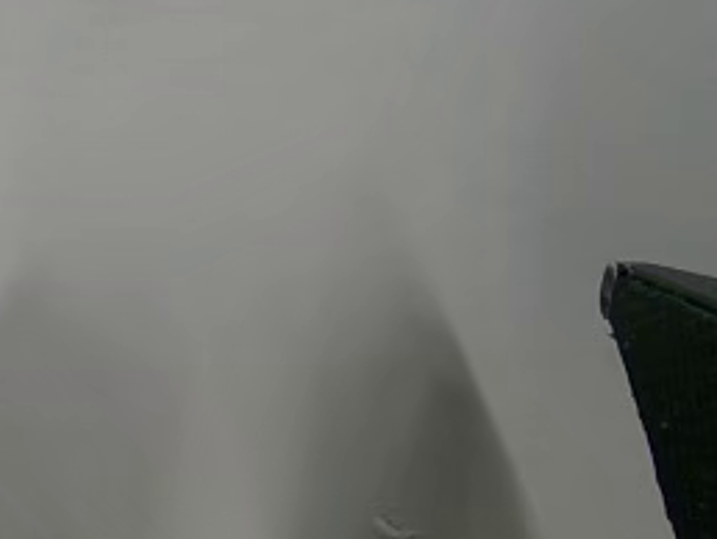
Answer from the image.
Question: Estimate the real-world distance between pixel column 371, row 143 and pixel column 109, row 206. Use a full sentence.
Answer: As the crow flies, pixel column 371, row 143 to pixel column 109, row 206 is 1.4in.

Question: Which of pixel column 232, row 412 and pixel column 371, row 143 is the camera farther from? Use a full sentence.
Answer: Of pixel column 232, row 412 and pixel column 371, row 143, the camera is farther from pixel column 371, row 143.

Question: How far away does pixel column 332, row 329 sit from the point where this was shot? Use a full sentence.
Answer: The depth of pixel column 332, row 329 is 5.0in.

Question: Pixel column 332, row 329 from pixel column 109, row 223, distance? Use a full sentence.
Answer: Taking depth into account, pixel column 332, row 329 and pixel column 109, row 223 are 1.1in apart.

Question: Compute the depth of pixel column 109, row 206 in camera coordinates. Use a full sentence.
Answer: Relative to the camera, pixel column 109, row 206 sits at a depth of 5.1in.

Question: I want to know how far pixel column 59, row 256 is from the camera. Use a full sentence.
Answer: From the lens, pixel column 59, row 256 is about 4.9in away.

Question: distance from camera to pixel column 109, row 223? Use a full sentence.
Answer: The depth of pixel column 109, row 223 is 5.0in.

